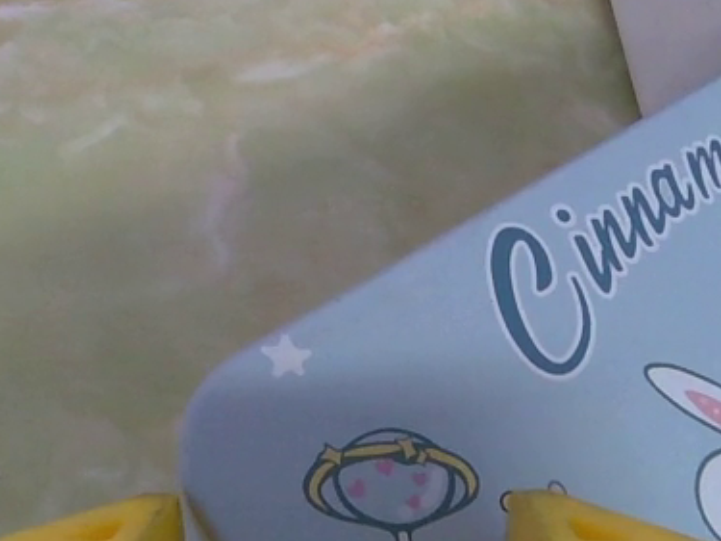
How much does the wrist need to advance for the fingertips to be even with the light-blue tin near column 641, row 366? In cm, please. Leave out the unit.
Answer:
2.0
You're looking through the wrist camera. How would you move to aim straight at the light-blue tin near column 641, row 366? In cm, please.
Answer:
right 4.3, up 0.4
